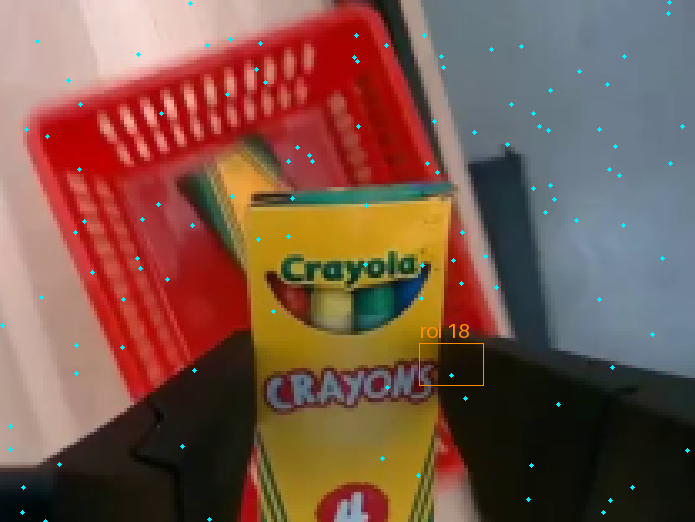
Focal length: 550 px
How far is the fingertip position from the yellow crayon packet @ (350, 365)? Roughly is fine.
0.01 meters
